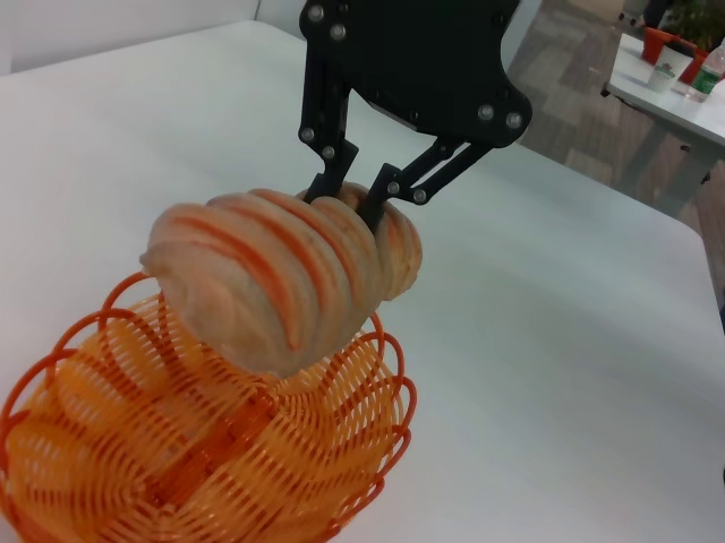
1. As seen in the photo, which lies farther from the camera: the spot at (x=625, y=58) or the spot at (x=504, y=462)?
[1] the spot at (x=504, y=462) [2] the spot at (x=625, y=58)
2
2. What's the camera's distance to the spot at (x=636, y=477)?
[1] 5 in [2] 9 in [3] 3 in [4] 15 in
4
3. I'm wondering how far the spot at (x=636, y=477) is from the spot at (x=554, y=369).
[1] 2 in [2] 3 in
2
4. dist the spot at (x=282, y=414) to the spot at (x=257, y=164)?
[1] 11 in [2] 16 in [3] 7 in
1
